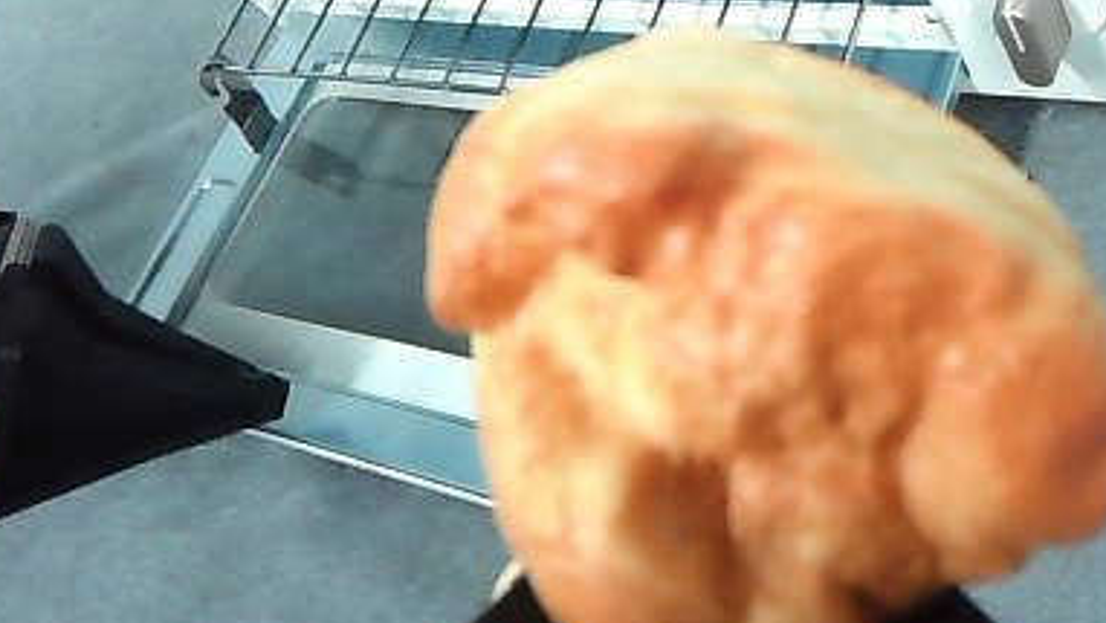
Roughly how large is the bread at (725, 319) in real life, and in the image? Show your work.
Actual size ≈ 4.4 cm
Opposite edges: (531, 86), (947, 587)
Apparent size = √((947 − 531)² + (587 − 86)²) = 651 px
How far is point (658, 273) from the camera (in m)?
0.081
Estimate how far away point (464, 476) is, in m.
0.424
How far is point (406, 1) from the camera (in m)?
0.510
